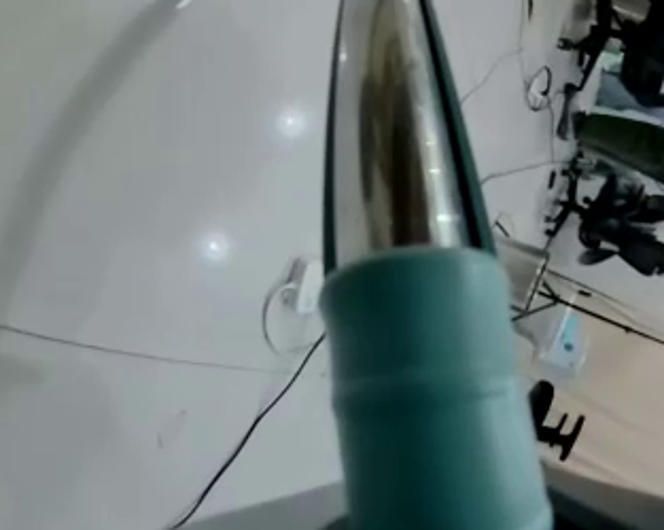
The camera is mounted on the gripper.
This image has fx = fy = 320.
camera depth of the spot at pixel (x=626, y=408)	144cm
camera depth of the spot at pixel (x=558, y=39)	97cm
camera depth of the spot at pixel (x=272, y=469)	64cm
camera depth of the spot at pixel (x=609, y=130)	117cm
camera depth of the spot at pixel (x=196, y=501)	51cm
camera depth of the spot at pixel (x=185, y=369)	46cm
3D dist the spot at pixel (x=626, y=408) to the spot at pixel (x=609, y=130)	191cm
